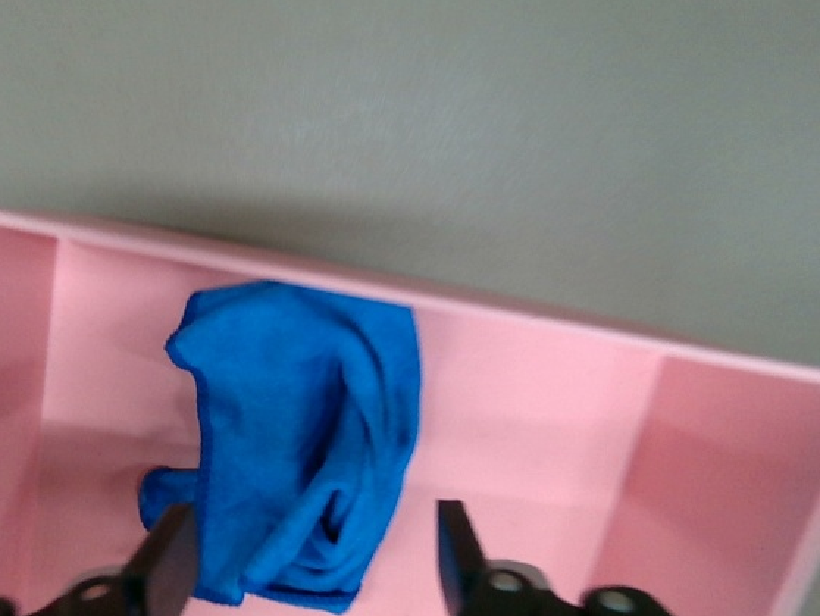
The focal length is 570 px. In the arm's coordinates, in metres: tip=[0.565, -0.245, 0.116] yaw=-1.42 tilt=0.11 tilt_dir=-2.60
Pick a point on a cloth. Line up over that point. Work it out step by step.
Cloth: at (313, 557)
Going straight down, the gripper lands at: (317, 406)
Error right in the image: about -0.003 m
Error up in the image: about -0.069 m
Image right, in the arm's axes = (cos(yaw), sin(yaw)) = (cos(-1.42), sin(-1.42)) = (0.150, -0.989)
Image up, in the arm's axes = (-sin(yaw), cos(yaw)) = (0.989, 0.150)
Move = error right * image right + error up * image up = -0.003 * (0.150, -0.989) + (-0.069) * (0.989, 0.150) = (-0.069, -0.007) m
Target = tip + move = (0.565, -0.245) + (-0.069, -0.007) = (0.496, -0.252) m
Length of the move = sqrt((-0.069)^2 + (-0.007)^2) = 0.069 m
Lined up before moving (within 0.02 m)? 0.069 >= 0.02, so no
